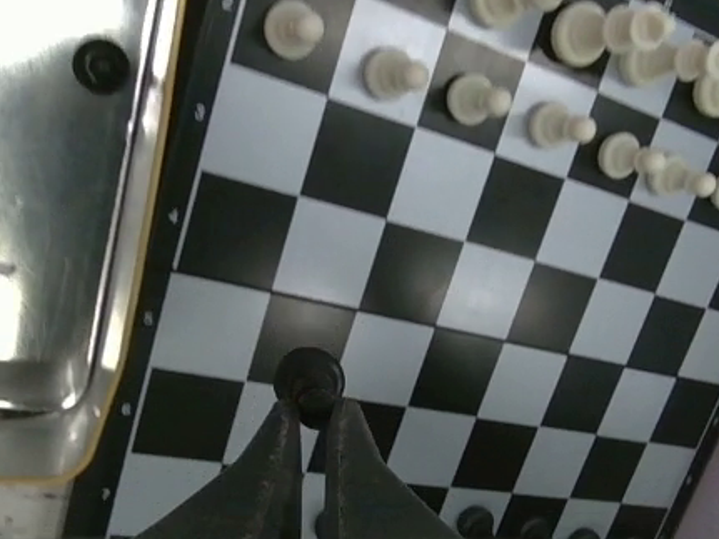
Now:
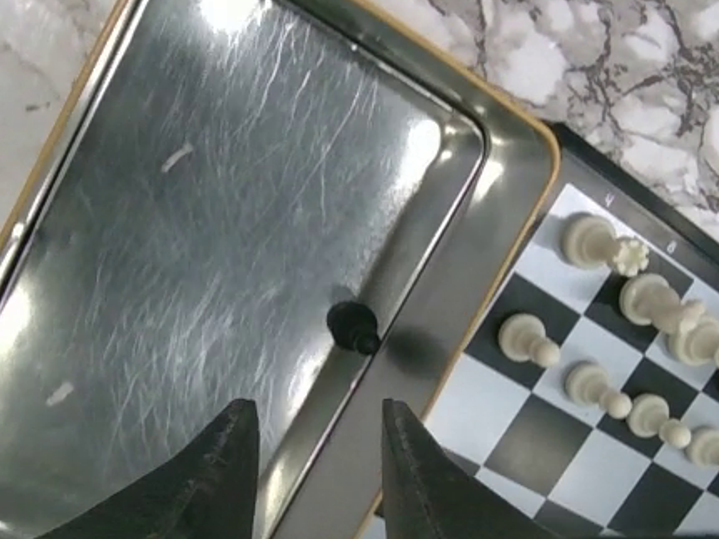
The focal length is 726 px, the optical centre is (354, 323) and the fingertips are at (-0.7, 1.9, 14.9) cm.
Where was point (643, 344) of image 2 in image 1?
[442, 16]
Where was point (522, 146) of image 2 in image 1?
out of view
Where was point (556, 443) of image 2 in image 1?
[376, 154]
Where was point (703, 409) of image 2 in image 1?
[535, 83]
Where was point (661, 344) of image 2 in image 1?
[463, 11]
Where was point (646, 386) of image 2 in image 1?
[461, 66]
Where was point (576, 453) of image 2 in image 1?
[403, 161]
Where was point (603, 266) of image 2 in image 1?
out of view
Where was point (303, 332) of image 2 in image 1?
[39, 86]
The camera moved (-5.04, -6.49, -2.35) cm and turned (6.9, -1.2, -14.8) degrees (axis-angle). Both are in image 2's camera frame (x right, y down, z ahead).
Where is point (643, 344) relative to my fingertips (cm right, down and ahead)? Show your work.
Same point in image 1: (442, 16)
Lens distortion: small
Without the rotation = (442, 16) rotated by (-6.9, 1.2, 14.8) degrees = (515, 146)
Shift in y = 146 − 344 = -198 px
Pixels from centre = 146 − 323 = -177 px
Depth = (focal length × move down − pixels from centre × move ahead) / shift = (726 × (-6.49) − (-177) × (-2.35)) / (-198) = (-4711.74 − 415.95) / (-198) = -5127.69 / (-198) = 25.9 cm
Right of the camera = (x − centre x) × depth / focal length = (643 − 354) × 25.9 / 726 = 10.3 cm
Down from the camera = (y − centre y) × depth / focal length = (344 − 323) × 25.9 / 726 = 0.7 cm
From the fingertips = (right, down, depth) − fingertips = (10.3, 0.7, 25.9) − (-0.7, 1.9, 14.9) = (11.0, -1.2, 11.0) cm
Between the fingers? no
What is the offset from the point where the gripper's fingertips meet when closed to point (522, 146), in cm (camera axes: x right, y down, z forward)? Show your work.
Same point in image 1: out of view, so can't triangulate
Depth ≈ 21.2 cm
Right of the camera = (x − centre x) × depth / focal length = (522 − 354) × 21.2 / 726 = 4.9 cm
Down from the camera = (y − centre y) × depth / focal length = (146 − 323) × 21.2 / 726 = -5.2 cm
From the fingertips = (right, down, depth) − fingertips = (4.9, -5.2, 21.2) − (-0.7, 1.9, 14.9) = (5.6, -7.1, 6.3) cm
Between the fingers? no
